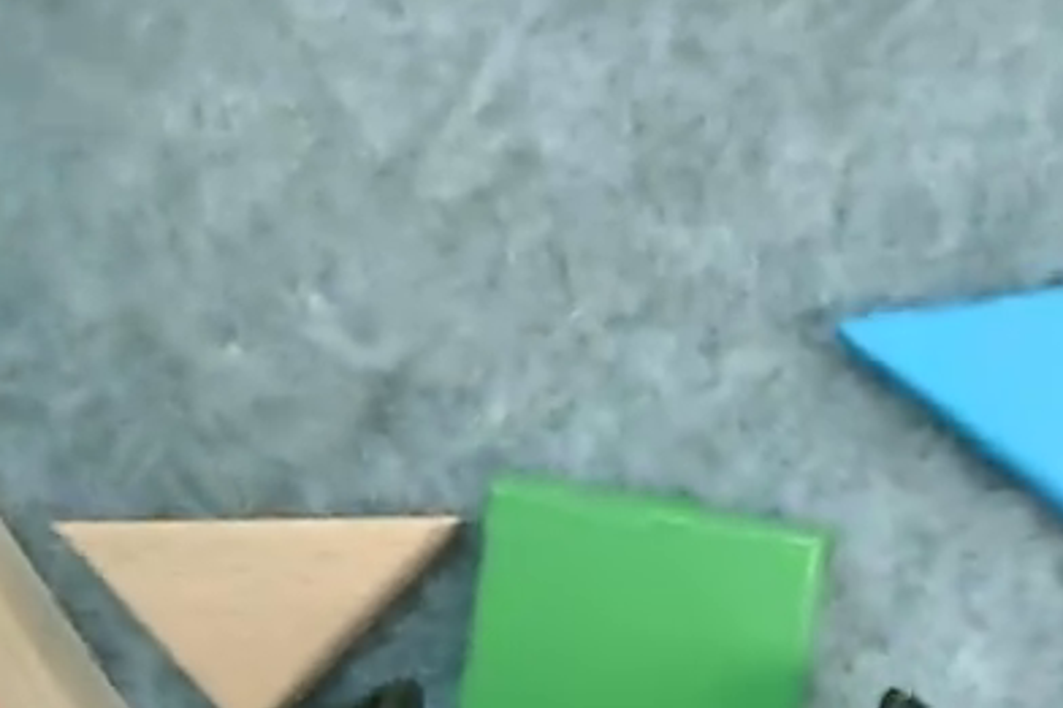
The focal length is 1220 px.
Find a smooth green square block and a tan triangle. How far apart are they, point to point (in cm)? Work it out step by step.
Smooth green square block: pixel (644, 627), depth ≈ 12.7 cm
Tan triangle: pixel (256, 600), depth ≈ 13.5 cm
Gap in the image plane ≈ 4.2 cm
Depth gap = 13.5 - 12.7 = 0.8 cm
Distance = sqrt(gap in the image plane^2 + depth gap^2) = sqrt(4.2^2 + 0.8^2) = 4.3 cm
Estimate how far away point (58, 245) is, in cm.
14.8
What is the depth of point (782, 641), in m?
0.12
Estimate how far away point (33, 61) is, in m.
0.15
